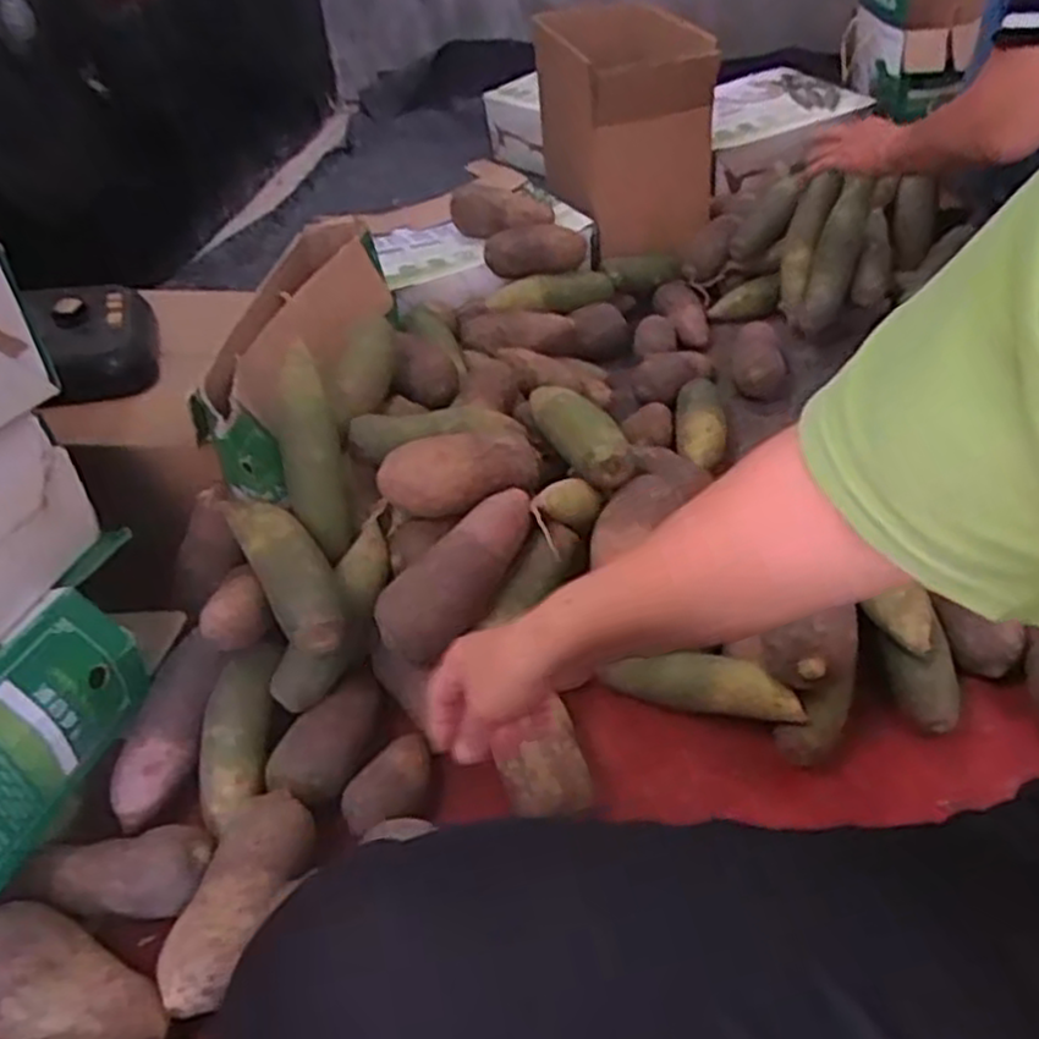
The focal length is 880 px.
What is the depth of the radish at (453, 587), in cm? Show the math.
Edges: (383, 643), (530, 508)
Actual size ≈ 17.3 cm
Size in the image = √((530 - 383)² + (643 - 508)²) = 200 px
Distance from the camera = focal length × actual size / size in the image = 880 × 17.3 / 200 = 76.1 cm
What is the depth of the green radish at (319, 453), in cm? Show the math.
Edges: (294, 343), (334, 563)
Actual size ≈ 21.5 cm
Size in the image = √((334 - 294)² + (563 - 343)²) = 224 px
Distance from the camera = focal length × actual size / size in the image = 880 × 21.5 / 224 = 84.5 cm
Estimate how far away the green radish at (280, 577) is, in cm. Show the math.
Edges: (256, 501), (331, 652)
Actual size ≈ 14.9 cm
Size in the image = √((331 - 256)² + (652 - 501)²) = 169 px
Distance from the camera = focal length × actual size / size in the image = 880 × 14.9 / 169 = 77.6 cm
